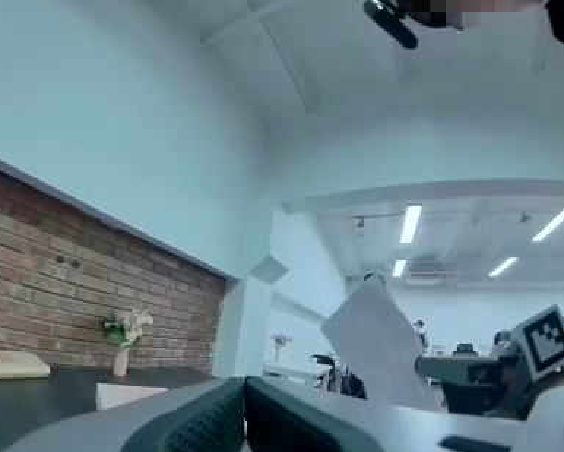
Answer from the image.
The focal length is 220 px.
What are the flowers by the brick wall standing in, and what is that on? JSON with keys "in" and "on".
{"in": "pink vase", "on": "dark tabletop"}
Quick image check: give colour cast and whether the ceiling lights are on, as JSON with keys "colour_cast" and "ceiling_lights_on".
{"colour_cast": "bluish-green", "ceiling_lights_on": true}
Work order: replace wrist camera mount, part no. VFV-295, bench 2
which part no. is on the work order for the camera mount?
The part number is VFV-295.
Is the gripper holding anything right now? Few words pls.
nothing, looks empty
What distance separates the point at [107, 362] from the camera?
roughly 0.7 metres
I'd like the distance from the camera to the point at [228, 350].
roughly 1.3 metres
